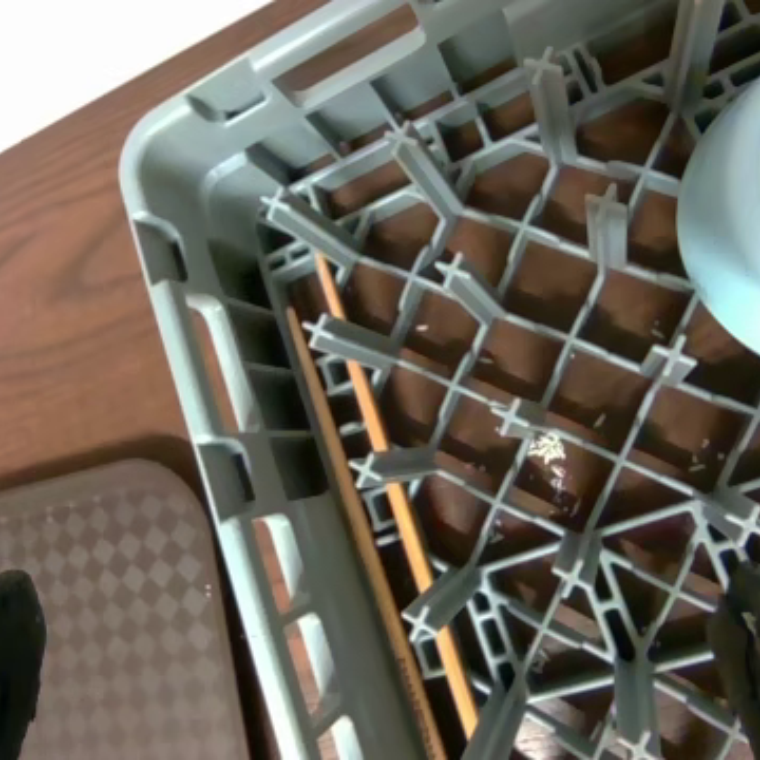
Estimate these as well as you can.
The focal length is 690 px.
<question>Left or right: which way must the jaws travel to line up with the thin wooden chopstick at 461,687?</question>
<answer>right</answer>
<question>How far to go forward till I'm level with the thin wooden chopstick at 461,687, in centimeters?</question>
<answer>13.6 centimeters</answer>
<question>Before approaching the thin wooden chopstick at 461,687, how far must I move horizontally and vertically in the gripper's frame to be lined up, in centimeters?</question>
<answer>right: 3.9 centimeters / down: 16.7 centimeters</answer>
